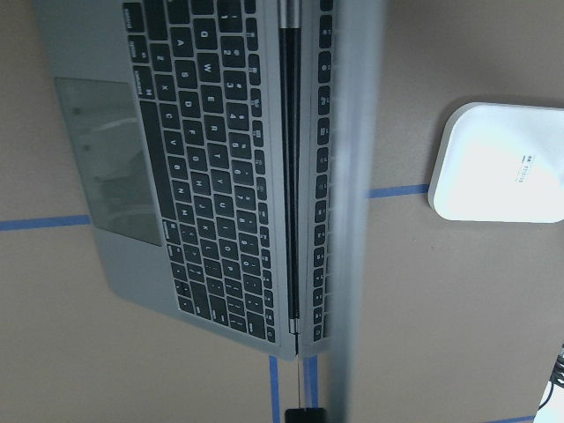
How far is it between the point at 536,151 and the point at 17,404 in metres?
0.637

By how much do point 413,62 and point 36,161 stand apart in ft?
1.143

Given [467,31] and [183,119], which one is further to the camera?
[467,31]

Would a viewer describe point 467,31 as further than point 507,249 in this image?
No

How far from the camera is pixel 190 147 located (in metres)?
0.284

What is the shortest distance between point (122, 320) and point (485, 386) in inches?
19.46

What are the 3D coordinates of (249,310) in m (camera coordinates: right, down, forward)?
(-0.026, 0.079, 0.331)

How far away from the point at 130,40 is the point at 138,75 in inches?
0.89

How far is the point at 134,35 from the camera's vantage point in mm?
268

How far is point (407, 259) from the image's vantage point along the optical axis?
45.9 centimetres

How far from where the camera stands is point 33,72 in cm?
33.3

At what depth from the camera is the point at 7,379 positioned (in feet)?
1.519

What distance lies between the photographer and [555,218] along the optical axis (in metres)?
0.438

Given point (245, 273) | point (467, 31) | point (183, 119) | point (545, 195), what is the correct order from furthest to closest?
point (545, 195) > point (467, 31) > point (245, 273) > point (183, 119)

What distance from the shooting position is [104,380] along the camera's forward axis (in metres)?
0.481

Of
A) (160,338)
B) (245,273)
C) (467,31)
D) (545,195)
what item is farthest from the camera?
(160,338)

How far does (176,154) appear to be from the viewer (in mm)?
294

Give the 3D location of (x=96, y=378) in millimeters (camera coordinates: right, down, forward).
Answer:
(-218, 194, 479)

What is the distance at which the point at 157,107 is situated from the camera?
0.931ft

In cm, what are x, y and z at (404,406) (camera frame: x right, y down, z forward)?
(17.1, 27.1, 57.1)

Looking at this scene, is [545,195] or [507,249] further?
[507,249]

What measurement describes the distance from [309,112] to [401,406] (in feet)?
1.621

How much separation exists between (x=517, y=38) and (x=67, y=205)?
0.443 meters
